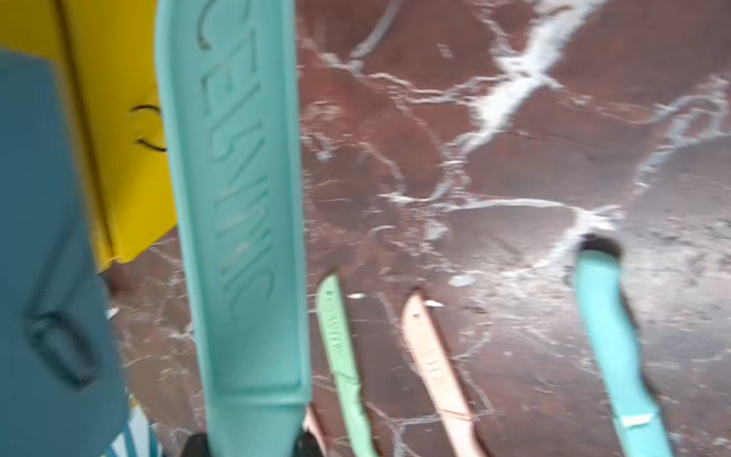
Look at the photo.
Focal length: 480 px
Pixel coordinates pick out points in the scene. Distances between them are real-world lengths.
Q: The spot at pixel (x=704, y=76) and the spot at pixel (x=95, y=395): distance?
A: 0.27m.
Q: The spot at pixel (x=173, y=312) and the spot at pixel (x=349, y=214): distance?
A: 0.25m.
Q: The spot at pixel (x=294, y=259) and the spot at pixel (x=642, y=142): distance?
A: 0.20m.
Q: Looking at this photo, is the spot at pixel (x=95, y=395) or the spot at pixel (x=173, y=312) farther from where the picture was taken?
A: The spot at pixel (x=173, y=312).
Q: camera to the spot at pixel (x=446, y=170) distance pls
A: 0.27m.
